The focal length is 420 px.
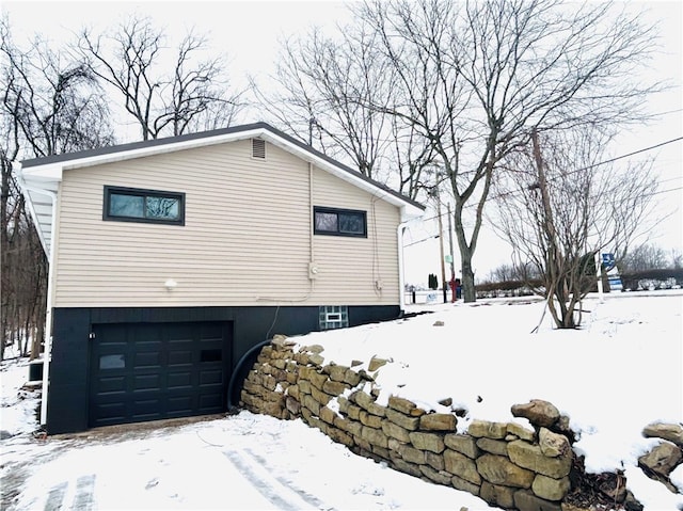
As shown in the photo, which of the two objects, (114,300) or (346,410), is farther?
(114,300)

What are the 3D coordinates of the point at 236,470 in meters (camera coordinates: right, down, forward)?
(-1.14, 2.34, 4.55)

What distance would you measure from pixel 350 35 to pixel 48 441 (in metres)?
15.3

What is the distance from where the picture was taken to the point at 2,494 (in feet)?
13.9

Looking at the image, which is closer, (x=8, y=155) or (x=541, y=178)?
(x=541, y=178)

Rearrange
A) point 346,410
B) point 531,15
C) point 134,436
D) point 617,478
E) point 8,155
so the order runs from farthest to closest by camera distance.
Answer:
point 8,155 → point 531,15 → point 134,436 → point 346,410 → point 617,478

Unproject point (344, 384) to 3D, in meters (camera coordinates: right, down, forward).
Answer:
(0.03, 1.64, 5.32)

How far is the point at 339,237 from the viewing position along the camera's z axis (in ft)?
30.5

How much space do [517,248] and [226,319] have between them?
17.5 ft

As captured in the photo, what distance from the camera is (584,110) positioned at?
12.7m

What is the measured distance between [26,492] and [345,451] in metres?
3.31

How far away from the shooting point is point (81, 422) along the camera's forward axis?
6.79 metres

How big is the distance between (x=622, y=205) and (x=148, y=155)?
759 cm

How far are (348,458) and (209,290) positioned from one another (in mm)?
4456

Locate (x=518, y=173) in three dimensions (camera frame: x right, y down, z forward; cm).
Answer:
(254, -118, 603)

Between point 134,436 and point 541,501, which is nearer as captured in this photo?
point 541,501

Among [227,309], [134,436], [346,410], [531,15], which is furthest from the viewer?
[531,15]

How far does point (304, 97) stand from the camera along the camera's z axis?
1656 cm

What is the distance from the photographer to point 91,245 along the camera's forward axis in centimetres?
706

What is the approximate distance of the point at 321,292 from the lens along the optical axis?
29.4 feet

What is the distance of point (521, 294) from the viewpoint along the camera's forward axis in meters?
20.4

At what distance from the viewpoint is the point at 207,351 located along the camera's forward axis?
807 cm

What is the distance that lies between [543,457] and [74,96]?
19.1 meters
